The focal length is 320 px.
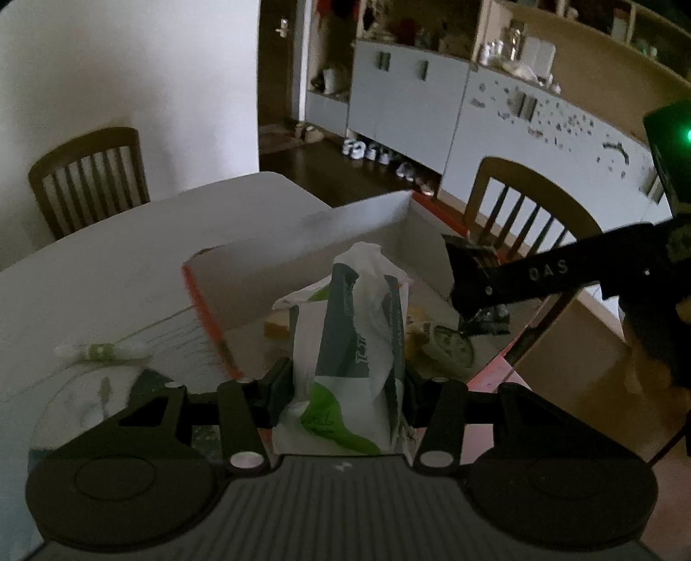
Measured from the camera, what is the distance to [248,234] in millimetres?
454

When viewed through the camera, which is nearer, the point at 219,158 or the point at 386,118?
the point at 219,158

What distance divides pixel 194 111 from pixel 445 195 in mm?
1582

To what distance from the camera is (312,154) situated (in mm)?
2412

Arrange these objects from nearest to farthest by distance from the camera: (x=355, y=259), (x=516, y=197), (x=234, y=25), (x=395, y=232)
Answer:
1. (x=355, y=259)
2. (x=395, y=232)
3. (x=234, y=25)
4. (x=516, y=197)

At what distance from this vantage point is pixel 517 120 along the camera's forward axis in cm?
136.0

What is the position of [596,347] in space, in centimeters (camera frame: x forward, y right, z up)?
(132.3, 136.7, -32.1)

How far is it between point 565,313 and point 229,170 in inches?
71.80

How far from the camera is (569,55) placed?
1.096 metres

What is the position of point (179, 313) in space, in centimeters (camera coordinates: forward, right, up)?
(34.4, -19.0, -2.9)

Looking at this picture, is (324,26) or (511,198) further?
(324,26)

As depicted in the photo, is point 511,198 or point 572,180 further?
point 511,198

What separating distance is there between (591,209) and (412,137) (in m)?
1.236

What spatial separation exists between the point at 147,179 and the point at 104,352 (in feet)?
3.303

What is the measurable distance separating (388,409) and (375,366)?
1.6 cm

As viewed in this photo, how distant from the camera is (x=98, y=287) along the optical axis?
1.155ft

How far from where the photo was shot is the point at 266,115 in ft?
8.656

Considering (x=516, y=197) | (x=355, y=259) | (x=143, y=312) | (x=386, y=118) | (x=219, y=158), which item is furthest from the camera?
(x=386, y=118)

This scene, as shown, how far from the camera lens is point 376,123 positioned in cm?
214.6

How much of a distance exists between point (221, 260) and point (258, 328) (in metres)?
0.096

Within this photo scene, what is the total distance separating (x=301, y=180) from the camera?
208.8cm

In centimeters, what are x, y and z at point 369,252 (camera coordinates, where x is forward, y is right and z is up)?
(13.0, 1.1, 1.4)

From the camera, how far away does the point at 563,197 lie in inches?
25.92
